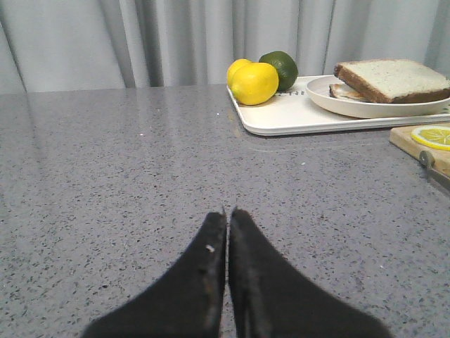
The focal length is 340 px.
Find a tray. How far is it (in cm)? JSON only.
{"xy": [290, 113], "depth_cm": 49.5}
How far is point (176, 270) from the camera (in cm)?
8.0
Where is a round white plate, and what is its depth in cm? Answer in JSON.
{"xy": [322, 82], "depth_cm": 56.7}
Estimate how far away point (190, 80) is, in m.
0.736
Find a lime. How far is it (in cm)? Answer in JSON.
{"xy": [286, 68], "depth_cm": 57.2}
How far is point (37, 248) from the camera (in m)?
0.244
